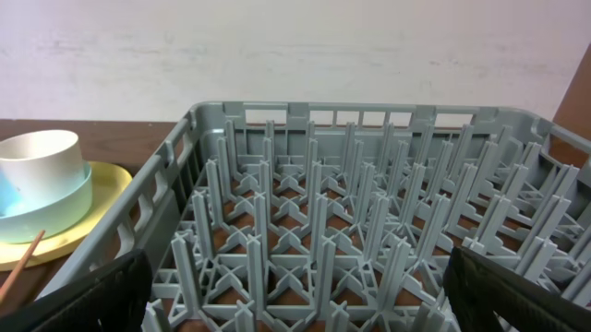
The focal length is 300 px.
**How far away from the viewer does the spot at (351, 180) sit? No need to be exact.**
39 centimetres

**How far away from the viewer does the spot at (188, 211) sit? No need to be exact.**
35 centimetres

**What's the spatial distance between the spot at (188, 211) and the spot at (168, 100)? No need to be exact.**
32 centimetres

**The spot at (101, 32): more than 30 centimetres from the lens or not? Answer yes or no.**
yes

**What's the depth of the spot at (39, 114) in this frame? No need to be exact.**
60 centimetres

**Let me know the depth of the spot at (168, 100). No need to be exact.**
59 centimetres

